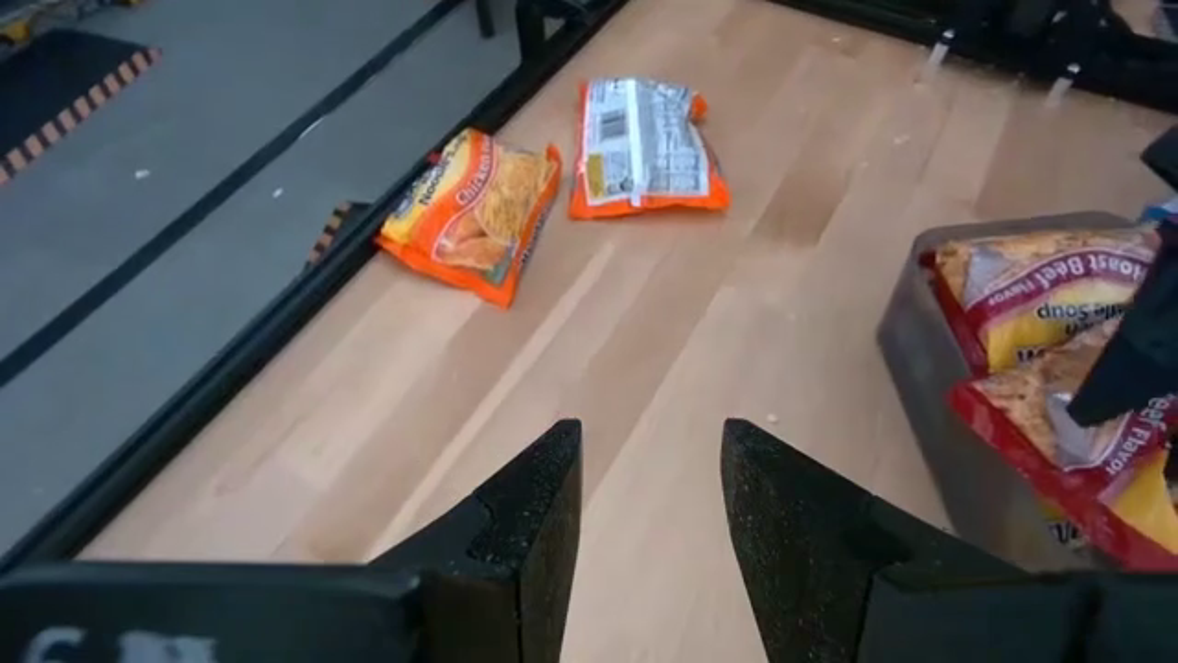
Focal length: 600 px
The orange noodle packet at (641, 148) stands 3.5 cm high.
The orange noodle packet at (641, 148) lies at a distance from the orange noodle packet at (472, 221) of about 14.8 cm.
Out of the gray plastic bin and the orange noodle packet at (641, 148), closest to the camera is the gray plastic bin.
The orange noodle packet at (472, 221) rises 4.7 cm from the work surface.
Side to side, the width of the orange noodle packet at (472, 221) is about 9.5 cm.
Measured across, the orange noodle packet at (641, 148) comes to 10.2 cm.
